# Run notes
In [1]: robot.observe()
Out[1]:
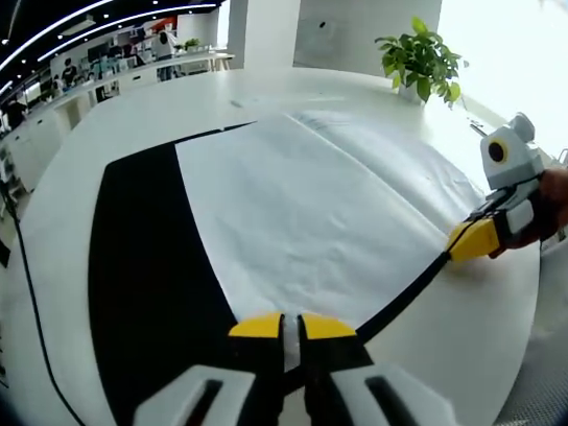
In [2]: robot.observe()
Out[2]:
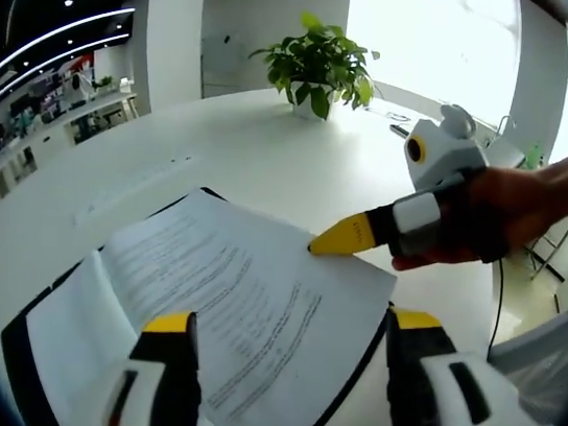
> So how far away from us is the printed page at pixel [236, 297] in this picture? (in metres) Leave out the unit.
0.194
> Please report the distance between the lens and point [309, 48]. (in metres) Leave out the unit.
0.537
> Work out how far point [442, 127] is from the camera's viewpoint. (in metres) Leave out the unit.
0.152
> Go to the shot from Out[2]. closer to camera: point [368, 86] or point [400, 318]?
point [400, 318]
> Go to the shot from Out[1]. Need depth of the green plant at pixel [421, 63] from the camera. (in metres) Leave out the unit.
0.551
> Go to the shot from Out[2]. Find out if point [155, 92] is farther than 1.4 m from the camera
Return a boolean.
True
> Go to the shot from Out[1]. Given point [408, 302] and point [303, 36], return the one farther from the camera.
point [303, 36]
